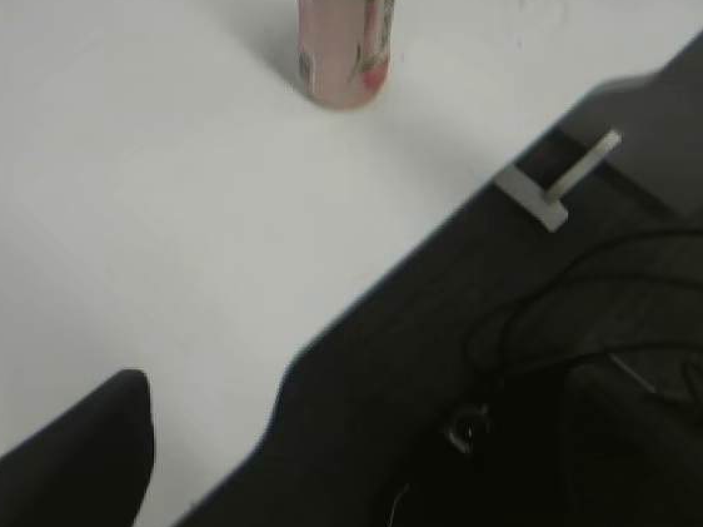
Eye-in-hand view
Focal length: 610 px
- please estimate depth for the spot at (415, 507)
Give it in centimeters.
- 97.0 cm.
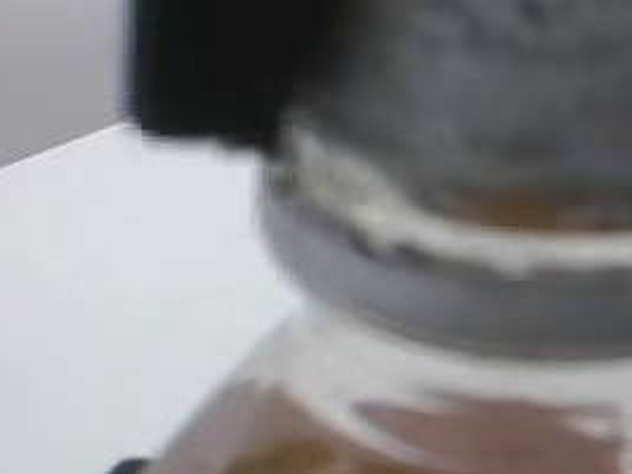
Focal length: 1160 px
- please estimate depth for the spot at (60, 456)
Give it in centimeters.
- 34.4 cm.
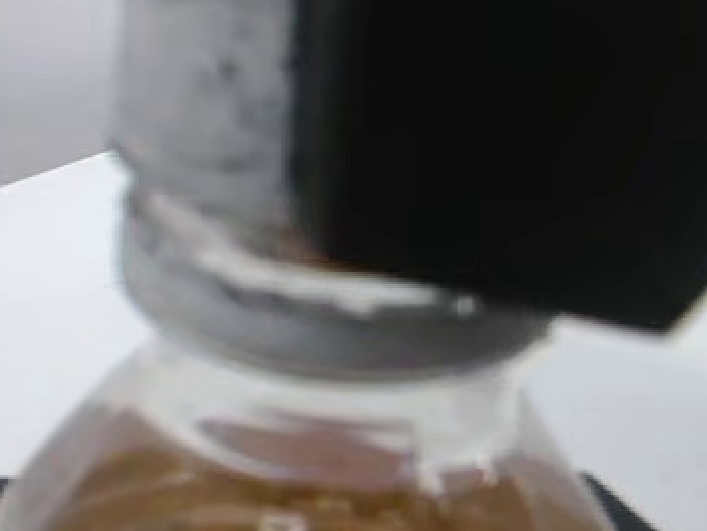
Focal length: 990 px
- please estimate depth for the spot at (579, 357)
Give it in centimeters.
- 39.1 cm.
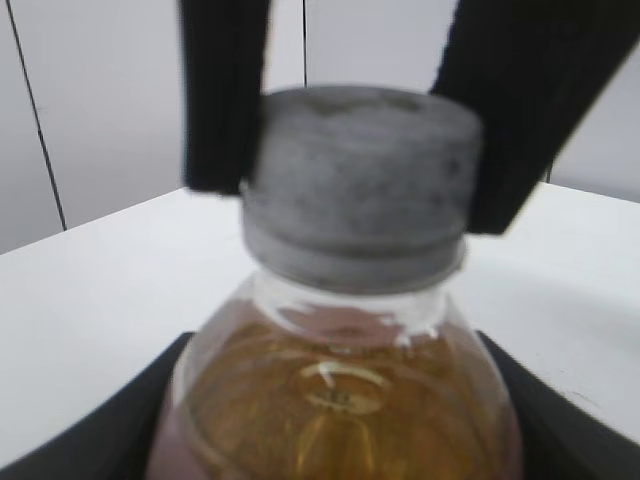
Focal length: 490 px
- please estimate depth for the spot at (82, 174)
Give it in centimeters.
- 61.3 cm.
